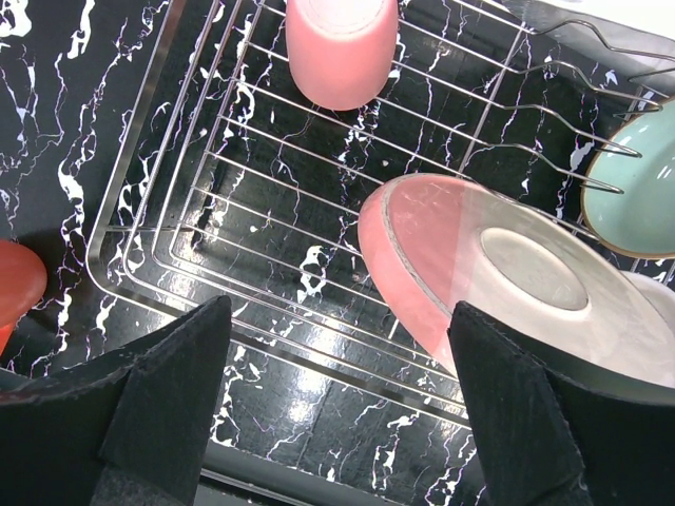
> Depth reading at the pale green bowl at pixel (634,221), in cm?
~28.8 centimetres.
> Looking at the image, is the pale green bowl situated on the gripper's left or right?
Right.
> Quick one: lateral offset from the jaws to the salmon-pink cup at pixel (341,41), in cm?
Right: 0.2 centimetres.
> Current distance from fingertips to the dish rack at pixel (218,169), in cm?
~24.3 centimetres.
